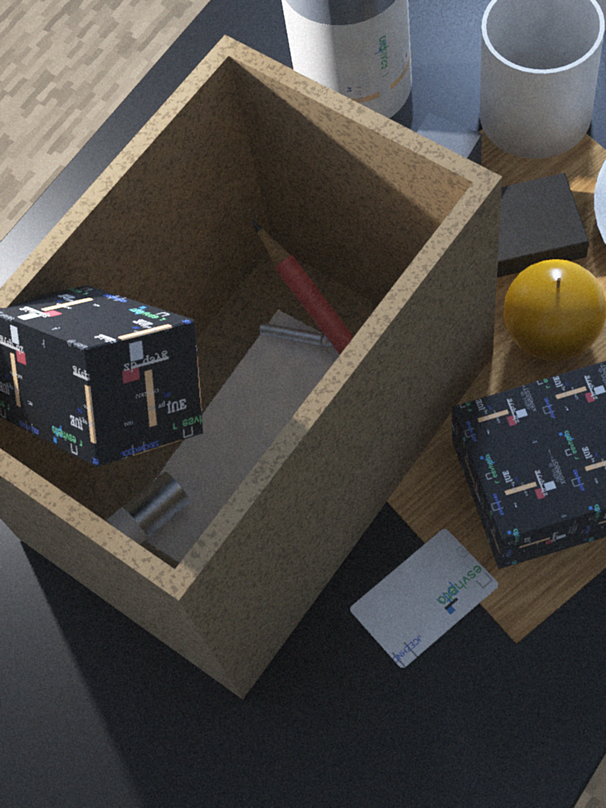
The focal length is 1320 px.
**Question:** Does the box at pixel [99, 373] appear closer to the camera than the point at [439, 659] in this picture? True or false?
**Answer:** True.

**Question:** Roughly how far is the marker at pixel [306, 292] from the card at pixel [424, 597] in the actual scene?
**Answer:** 21.7 centimetres.

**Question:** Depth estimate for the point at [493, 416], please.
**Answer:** 86.3 centimetres.

